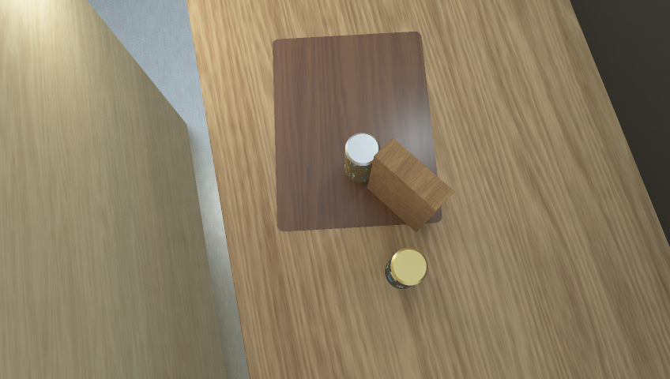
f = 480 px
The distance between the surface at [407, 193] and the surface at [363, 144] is 139 mm.
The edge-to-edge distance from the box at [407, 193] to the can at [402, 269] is 53 mm.
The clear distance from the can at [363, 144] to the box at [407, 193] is 8 mm.
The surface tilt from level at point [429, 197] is 1 deg.
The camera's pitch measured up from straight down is 15 deg.
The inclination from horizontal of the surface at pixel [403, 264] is 0 deg.
